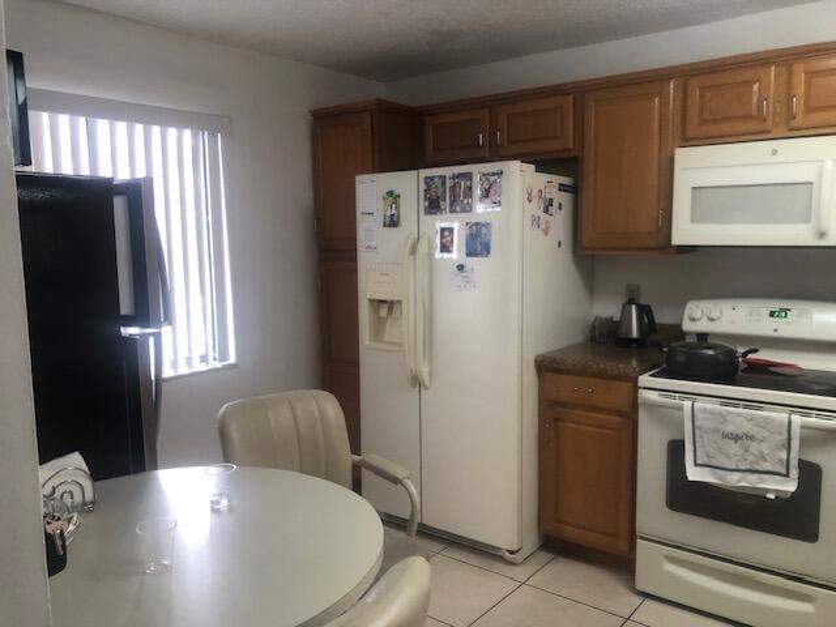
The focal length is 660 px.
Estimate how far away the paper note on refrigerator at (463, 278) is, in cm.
287.7
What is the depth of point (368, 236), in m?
3.182
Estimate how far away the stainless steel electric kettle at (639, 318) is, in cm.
310.4
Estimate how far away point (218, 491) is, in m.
1.847
